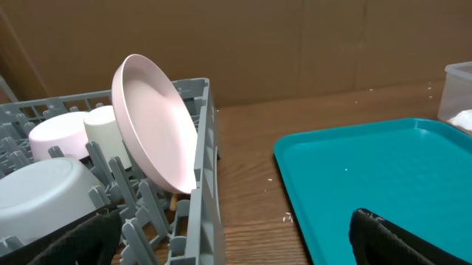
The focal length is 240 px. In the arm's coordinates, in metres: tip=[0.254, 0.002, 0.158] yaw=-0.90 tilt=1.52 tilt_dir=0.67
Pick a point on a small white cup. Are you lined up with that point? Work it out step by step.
Small white cup: pixel (102, 129)
Going straight down, the gripper lands: below the image
Gap right in the image ≈ -0.196 m
Gap up in the image ≈ 0.227 m
Image right, in the arm's axes = (cos(yaw), sin(yaw)) = (cos(-0.90), sin(-0.90)) = (0.622, -0.783)
Image up, in the arm's axes = (-sin(yaw), cos(yaw)) = (0.783, 0.622)
Move = gap right × image right + gap up × image up = -0.196 × (0.622, -0.783) + 0.227 × (0.783, 0.622) = (0.056, 0.295) m
Goal = tip + move = (0.254, 0.002) + (0.056, 0.295) = (0.310, 0.297) m
Length of the move = √(0.056² + 0.295²) = 0.300 m
Lined up (within 0.02 m)? 0.300 ≥ 0.02, so no
